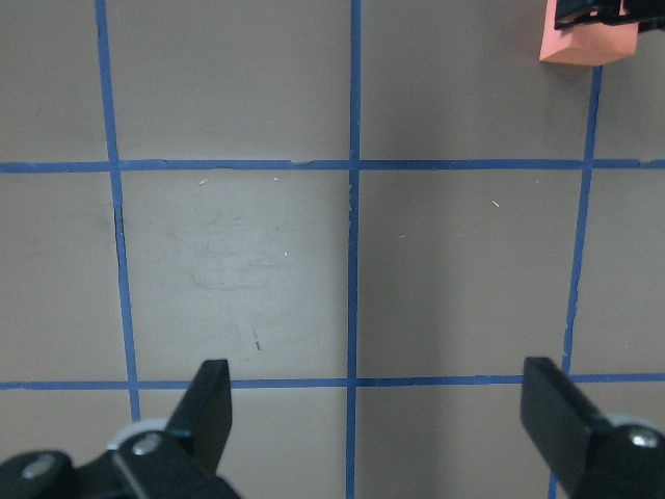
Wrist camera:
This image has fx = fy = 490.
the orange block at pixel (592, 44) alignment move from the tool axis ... right by 7.8 in, up by 6.2 in
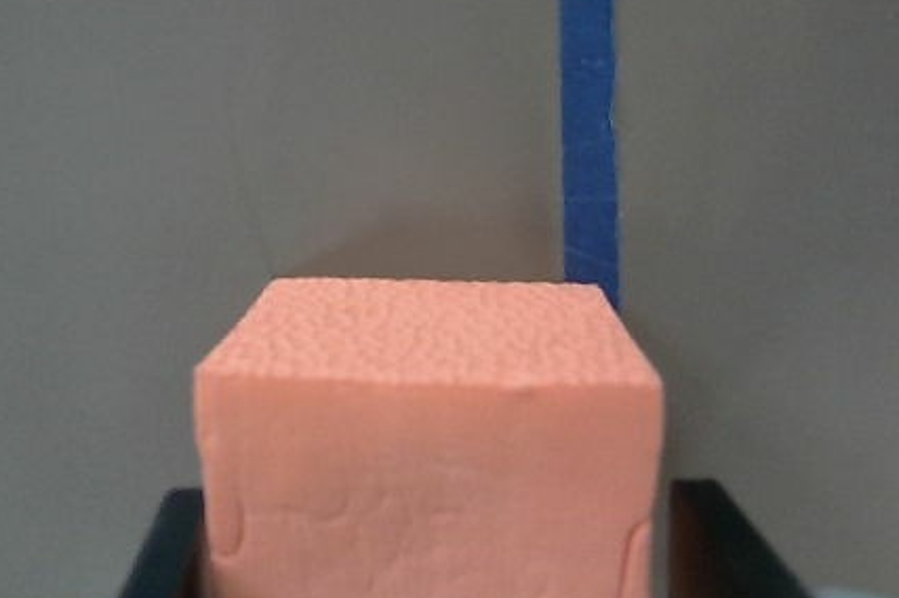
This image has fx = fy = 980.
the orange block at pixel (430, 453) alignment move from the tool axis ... left by 0.1 in, up by 1.1 in
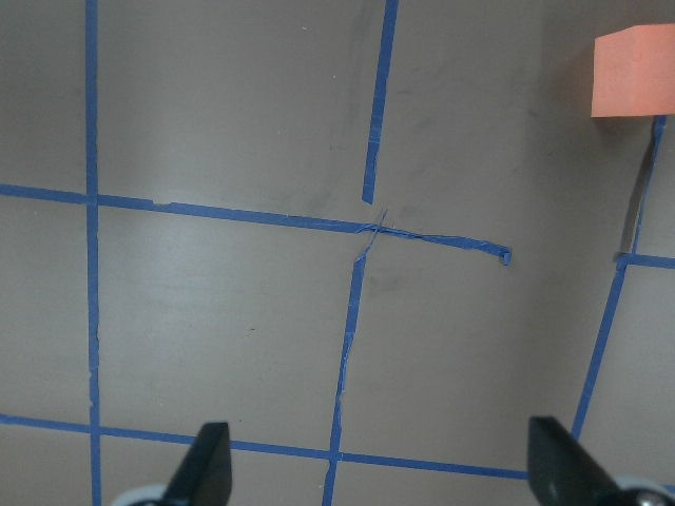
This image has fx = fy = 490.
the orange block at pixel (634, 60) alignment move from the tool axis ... right by 7.9 in, up by 7.0 in
